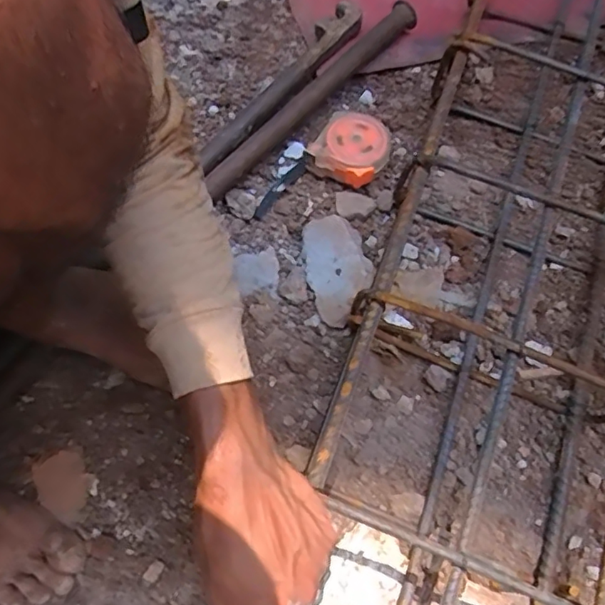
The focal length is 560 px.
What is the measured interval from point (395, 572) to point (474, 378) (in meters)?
0.192

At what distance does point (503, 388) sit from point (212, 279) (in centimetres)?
24.0

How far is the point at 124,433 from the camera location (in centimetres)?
52.3

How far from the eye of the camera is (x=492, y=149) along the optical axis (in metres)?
0.647

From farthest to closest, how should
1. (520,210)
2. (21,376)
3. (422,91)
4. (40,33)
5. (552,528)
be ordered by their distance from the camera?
(422,91) > (520,210) > (21,376) > (552,528) > (40,33)

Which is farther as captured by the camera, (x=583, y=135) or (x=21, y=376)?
(x=583, y=135)

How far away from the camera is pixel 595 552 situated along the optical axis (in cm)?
47.4

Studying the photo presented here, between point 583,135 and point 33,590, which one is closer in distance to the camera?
point 33,590

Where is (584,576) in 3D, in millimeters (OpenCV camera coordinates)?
(240, 233, 472)

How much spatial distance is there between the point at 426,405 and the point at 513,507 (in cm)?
11.5

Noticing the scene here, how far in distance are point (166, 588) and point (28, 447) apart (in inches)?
7.16

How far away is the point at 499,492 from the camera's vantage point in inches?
19.81

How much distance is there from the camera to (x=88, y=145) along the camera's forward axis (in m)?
0.154

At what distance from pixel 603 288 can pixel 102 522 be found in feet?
1.773

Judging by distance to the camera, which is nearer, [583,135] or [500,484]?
[500,484]

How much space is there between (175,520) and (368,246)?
32.7 centimetres

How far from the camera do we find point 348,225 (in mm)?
592

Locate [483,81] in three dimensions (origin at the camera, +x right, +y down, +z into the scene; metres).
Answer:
(0.219, -0.268, 0.681)

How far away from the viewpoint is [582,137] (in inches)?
26.10

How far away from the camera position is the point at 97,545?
49.0 cm

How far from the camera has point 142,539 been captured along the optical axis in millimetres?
491

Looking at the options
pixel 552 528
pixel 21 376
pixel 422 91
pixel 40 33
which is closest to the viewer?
pixel 40 33

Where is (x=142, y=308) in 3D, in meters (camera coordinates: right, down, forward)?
(-0.108, 0.004, 0.373)
